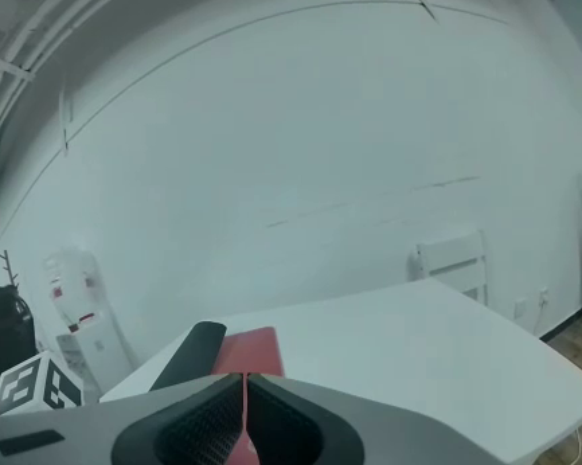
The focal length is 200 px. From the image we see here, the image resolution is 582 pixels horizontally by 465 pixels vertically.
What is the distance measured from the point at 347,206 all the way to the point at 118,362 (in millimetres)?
1523

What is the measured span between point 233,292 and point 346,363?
0.633m

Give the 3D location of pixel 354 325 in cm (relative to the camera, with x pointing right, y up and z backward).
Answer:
(16.2, -22.3, -46.7)

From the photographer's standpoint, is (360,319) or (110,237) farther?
(110,237)

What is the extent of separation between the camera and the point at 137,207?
87.5 cm

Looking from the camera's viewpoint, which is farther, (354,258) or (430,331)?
(354,258)

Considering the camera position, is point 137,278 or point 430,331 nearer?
point 430,331

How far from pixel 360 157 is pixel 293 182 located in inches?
11.38

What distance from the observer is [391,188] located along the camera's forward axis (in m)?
0.819

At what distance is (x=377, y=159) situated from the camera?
822 millimetres

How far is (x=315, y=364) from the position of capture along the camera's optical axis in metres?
0.344

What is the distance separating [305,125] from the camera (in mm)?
837

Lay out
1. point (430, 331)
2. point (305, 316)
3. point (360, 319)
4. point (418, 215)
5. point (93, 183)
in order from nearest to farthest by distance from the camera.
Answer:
point (430, 331) < point (360, 319) < point (305, 316) < point (418, 215) < point (93, 183)

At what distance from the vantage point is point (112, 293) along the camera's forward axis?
0.886 metres

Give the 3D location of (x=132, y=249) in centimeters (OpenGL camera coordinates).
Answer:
(-82.9, -6.0, -87.7)

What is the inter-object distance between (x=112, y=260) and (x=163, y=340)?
1.838ft

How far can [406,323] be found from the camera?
1.364 ft

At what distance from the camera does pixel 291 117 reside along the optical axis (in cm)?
84.0

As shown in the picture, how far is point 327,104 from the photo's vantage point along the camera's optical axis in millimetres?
832

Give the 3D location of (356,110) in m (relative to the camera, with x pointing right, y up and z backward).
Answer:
(0.285, 0.513, -0.826)

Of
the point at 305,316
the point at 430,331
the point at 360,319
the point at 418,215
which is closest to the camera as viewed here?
the point at 430,331

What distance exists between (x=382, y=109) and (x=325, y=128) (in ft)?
0.865

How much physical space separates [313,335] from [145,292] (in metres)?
0.922
